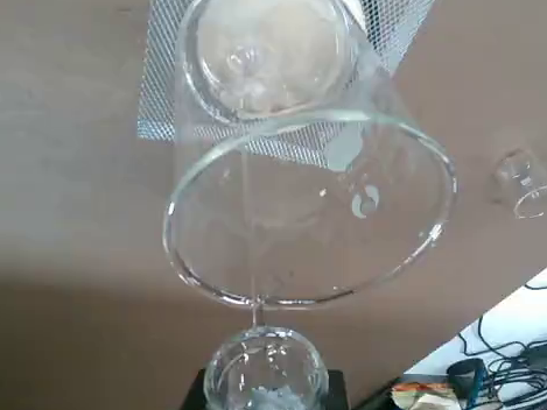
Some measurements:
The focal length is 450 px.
Measured from the camera, the farther of the surface at (x=187, y=96) and the surface at (x=545, y=108) is the surface at (x=545, y=108).
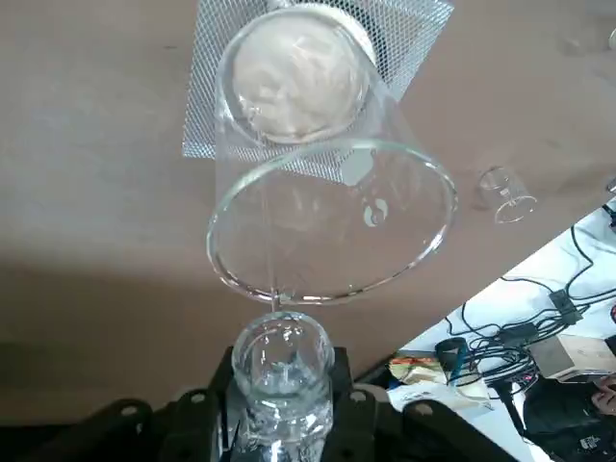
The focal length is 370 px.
Measured from the camera, the farther of the surface at (x=193, y=178) and the surface at (x=354, y=338) is the surface at (x=354, y=338).
